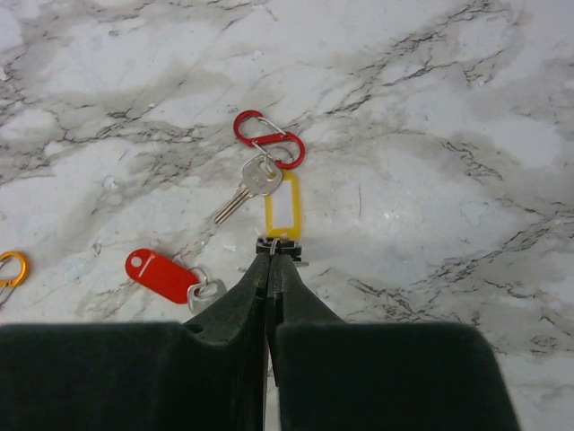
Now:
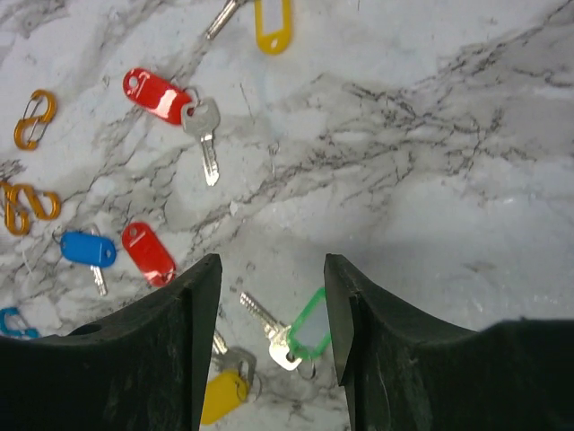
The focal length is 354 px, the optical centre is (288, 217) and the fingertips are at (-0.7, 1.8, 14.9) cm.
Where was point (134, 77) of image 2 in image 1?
[137, 257]
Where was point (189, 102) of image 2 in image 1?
[196, 283]
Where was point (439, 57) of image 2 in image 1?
[427, 264]
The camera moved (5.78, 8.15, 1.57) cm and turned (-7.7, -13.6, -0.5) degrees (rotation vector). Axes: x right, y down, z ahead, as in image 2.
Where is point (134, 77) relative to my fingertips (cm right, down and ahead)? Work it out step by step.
Match in image 1: (137, 257)
Lens distortion: small
With the camera's turn undone = (137, 257) rotated by (7.7, 13.6, 0.5) degrees = (229, 207)
Disparity in y = 207 - 77 = 130 px
Pixels from centre = 207 - 217 = -10 px
Depth = (focal length * move down - pixels from centre * move ahead) / disparity = (354 * 8.15 - (-10) * 1.57) / 130 = (2885.1 - (-15.7)) / 130 = 2900.8 / 130 = 22.3 cm
Right of the camera: about -9.9 cm
Down from the camera: about -8.9 cm
From the fingertips = (right, down, depth) - fingertips = (-9.9, -8.9, 22.3) - (-0.7, 1.8, 14.9) = (-9.2, -10.7, 7.4) cm
Would closing now pinch that exact spot? no
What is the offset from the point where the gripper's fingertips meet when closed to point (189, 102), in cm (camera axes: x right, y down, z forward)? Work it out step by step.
Match in image 1: (196, 283)
Lens distortion: small
With the camera's turn undone = (196, 283) rotated by (7.7, 13.6, 0.5) degrees = (283, 233)
Disparity in y = 233 - 102 = 131 px
Pixels from centre = 233 - 217 = 16 px
Depth = (focal length * move down - pixels from centre * move ahead) / disparity = (354 * 8.15 - 16 * 1.57) / 131 = (2885.1 - 25.12) / 131 = 2859.98 / 131 = 21.8 cm
Right of the camera = (x - centre x) * depth / focal length = (189 - 288) * 21.8 / 354 = -6.1 cm
Down from the camera = (y - centre y) * depth / focal length = (102 - 217) * 21.8 / 354 = -7.1 cm
From the fingertips = (right, down, depth) - fingertips = (-6.1, -7.1, 21.8) - (-0.7, 1.8, 14.9) = (-5.4, -8.9, 6.9) cm
Would closing now pinch that exact spot? no
